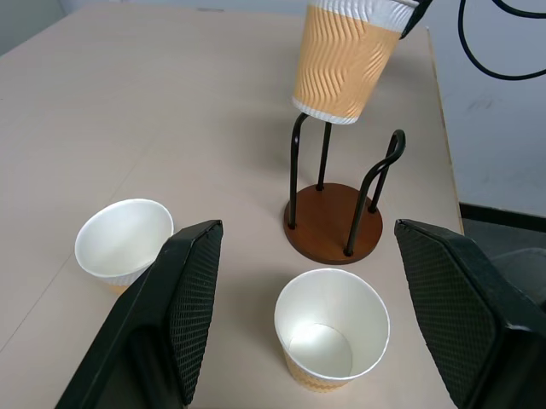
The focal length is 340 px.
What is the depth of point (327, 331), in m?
0.278
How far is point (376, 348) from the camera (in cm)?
21.9
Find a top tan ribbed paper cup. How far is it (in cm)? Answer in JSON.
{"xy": [351, 36], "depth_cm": 22.0}
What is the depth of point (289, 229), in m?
0.347
